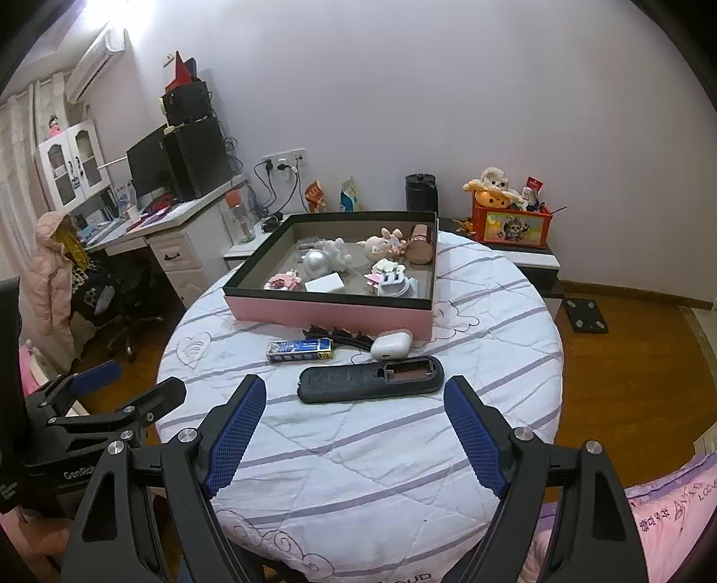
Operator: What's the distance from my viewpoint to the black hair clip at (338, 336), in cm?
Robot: Roughly 33.2 cm.
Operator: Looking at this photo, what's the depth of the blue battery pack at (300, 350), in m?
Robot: Roughly 0.316 m.
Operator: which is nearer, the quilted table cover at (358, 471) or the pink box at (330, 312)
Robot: The quilted table cover.
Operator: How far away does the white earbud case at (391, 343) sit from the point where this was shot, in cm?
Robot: Roughly 28.9 cm.
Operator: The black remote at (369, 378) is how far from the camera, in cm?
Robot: Roughly 27.3 cm.
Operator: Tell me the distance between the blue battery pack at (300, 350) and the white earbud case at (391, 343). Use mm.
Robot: Roughly 107 mm.
